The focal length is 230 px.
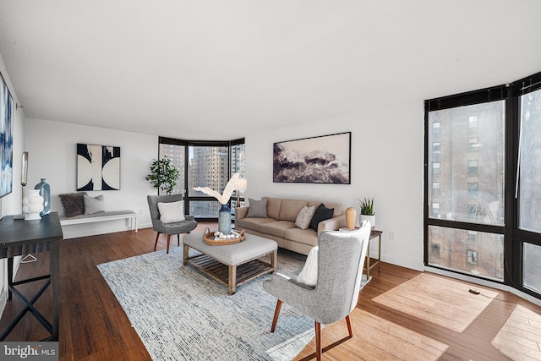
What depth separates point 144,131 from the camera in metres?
5.63

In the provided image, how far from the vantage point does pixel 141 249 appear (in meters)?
4.16

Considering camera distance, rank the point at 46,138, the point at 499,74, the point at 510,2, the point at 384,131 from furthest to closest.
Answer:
the point at 46,138, the point at 384,131, the point at 499,74, the point at 510,2

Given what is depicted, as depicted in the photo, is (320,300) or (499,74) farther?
(499,74)

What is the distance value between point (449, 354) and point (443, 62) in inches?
99.5

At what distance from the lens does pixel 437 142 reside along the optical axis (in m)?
3.28

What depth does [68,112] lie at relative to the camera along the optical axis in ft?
13.2

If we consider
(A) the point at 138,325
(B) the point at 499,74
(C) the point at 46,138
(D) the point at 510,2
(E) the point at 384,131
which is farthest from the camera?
(C) the point at 46,138

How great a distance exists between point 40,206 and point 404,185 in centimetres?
440

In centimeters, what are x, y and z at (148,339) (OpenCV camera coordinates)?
(-100, 130, 188)

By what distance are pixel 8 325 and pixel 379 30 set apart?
386 centimetres

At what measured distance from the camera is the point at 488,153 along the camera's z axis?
9.54ft

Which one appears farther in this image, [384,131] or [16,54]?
[384,131]

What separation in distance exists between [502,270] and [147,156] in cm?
707

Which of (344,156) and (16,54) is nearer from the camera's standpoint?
(16,54)

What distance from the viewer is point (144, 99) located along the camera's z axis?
3312 millimetres

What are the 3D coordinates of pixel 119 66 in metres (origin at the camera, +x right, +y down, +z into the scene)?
(-1.53, -1.16, 2.33)

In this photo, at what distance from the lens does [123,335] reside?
1.93 metres

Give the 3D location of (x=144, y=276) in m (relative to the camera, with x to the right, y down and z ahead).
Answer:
(-1.65, 1.27, 3.02)

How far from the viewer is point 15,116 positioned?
3.03m

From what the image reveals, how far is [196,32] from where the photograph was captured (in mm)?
1769

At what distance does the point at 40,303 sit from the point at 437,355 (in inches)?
145

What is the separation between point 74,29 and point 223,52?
1.12m
